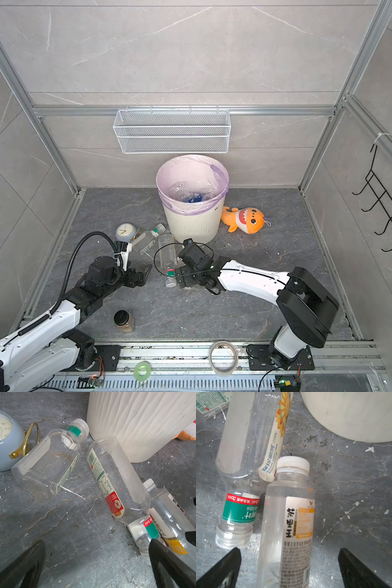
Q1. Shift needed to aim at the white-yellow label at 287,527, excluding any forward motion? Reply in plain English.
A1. For a straight-on approach to the white-yellow label at 287,527, shift the end effector 0.1 centimeters to the left and 1.4 centimeters up.

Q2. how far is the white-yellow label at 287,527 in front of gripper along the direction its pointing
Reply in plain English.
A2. The remaining forward travel before the fingers are even with the white-yellow label at 287,527 is 1.3 centimeters.

